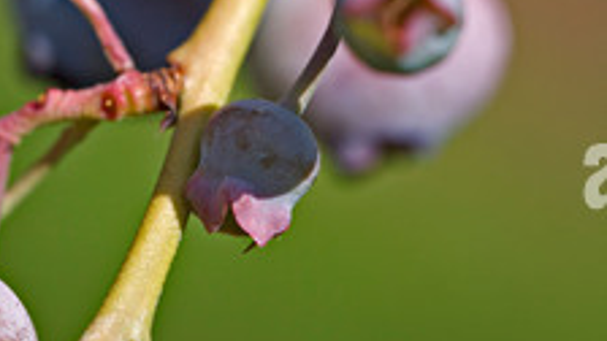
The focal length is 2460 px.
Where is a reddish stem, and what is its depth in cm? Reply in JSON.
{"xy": [25, 123], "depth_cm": 12.0}
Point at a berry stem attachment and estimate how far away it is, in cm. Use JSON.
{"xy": [204, 96], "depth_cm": 11.8}
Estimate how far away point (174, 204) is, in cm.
11.2
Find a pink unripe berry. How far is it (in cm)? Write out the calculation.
Pixel: (369, 93)
Opposite edges: (256, 58), (505, 69)
Apparent size = sqrt((505 - 256)**2 + (69 - 58)**2) = 249 px
Real size ~ 1.7 cm
Depth = focal length * real size / apparent size = 2460 * 1.7 / 249 = 16.8 cm
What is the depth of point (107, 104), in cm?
11.9
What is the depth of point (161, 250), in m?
0.110
